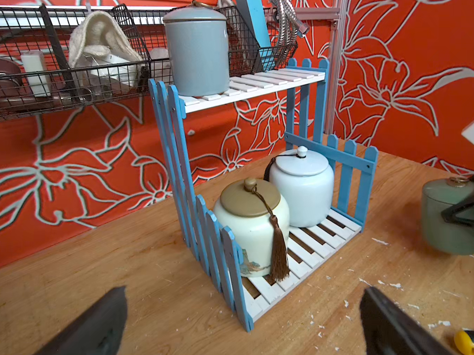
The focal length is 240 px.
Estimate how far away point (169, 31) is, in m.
0.28
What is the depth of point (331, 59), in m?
0.88
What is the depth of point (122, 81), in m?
0.35
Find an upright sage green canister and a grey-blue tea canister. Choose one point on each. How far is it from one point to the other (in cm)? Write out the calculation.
Upright sage green canister: at (449, 237), depth ≈ 36.1 cm
Grey-blue tea canister: at (196, 55), depth ≈ 28.1 cm
Offset in the image plane ≈ 43.5 cm
Depth offset = 36.1 - 28.1 = 8.0 cm
Distance = √(offset in the image plane² + depth offset²) = √(43.5² + 8.0²) = 44.2 cm
